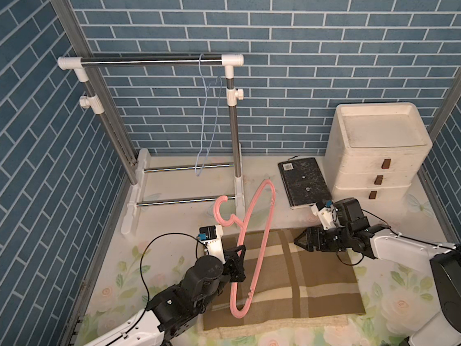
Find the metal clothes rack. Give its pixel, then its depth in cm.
(137, 167), 113.2 cm
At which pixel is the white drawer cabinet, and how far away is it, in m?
(375, 151), 0.904 m
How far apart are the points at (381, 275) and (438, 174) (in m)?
0.514
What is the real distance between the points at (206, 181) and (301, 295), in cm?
54.3
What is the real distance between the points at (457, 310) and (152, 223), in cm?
88.8
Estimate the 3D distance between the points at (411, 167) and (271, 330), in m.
0.652
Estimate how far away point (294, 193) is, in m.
1.091
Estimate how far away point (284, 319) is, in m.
0.808
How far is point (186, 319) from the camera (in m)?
0.578
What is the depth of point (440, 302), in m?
0.506
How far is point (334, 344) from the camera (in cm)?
79.2
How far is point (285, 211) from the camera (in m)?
1.070
